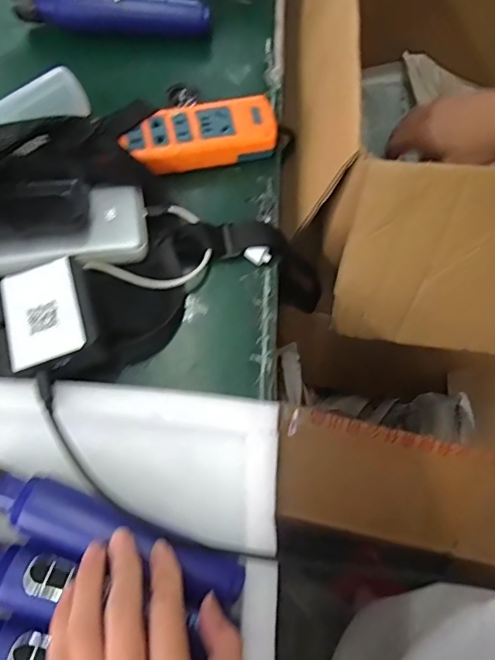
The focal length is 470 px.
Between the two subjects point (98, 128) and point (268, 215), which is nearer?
point (98, 128)

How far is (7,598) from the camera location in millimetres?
275

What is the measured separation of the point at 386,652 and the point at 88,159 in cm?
48.9

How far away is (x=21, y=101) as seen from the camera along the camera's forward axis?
41.3 centimetres

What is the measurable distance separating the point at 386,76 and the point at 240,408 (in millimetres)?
612

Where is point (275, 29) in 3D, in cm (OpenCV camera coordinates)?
(2.9, -32.0, 51.5)

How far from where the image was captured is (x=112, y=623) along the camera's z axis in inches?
9.37

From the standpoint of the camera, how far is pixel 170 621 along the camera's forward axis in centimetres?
24.3

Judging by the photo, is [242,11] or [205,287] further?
[242,11]

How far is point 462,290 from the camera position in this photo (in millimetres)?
437

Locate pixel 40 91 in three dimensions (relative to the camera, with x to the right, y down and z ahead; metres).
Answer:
(-0.184, -0.212, 0.419)

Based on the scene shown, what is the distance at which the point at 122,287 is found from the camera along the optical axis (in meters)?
0.394

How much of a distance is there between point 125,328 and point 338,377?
0.415m

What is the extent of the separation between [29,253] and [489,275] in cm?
38.7

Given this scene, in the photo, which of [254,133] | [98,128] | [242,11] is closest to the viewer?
[98,128]

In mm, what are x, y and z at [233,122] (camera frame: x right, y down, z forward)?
(-13, -186, 430)

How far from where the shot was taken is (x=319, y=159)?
1.351ft

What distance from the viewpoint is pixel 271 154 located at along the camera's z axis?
448 mm

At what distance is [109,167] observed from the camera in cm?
39.1

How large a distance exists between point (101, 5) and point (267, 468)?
1.512 ft

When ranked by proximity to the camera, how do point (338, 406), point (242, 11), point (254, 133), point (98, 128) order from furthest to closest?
point (338, 406), point (242, 11), point (254, 133), point (98, 128)

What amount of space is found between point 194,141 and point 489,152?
0.878 ft

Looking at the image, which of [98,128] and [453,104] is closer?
[98,128]
